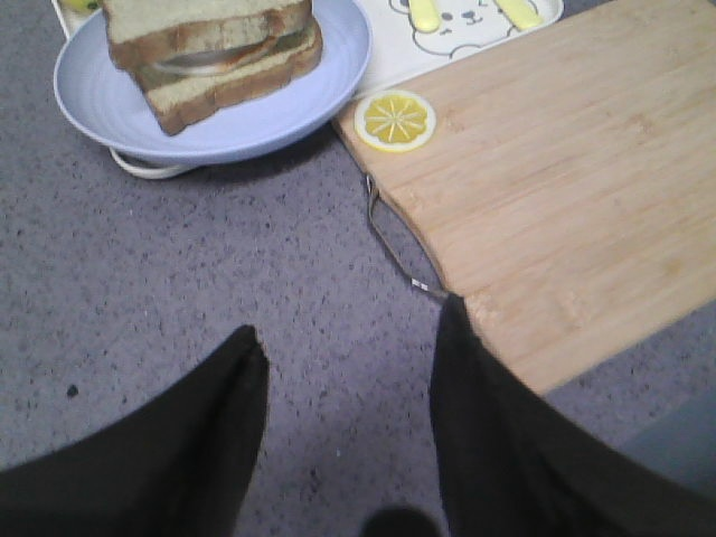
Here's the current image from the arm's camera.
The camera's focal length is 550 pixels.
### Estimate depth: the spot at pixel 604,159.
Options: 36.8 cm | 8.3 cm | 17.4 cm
36.8 cm

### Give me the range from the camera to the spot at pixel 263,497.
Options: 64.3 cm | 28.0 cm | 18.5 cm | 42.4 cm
28.0 cm

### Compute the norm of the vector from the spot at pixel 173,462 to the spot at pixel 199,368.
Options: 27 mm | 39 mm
27 mm

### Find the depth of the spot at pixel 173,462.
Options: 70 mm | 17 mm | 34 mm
70 mm

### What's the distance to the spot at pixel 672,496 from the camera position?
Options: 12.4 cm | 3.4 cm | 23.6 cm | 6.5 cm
6.5 cm

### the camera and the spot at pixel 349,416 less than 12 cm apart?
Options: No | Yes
No

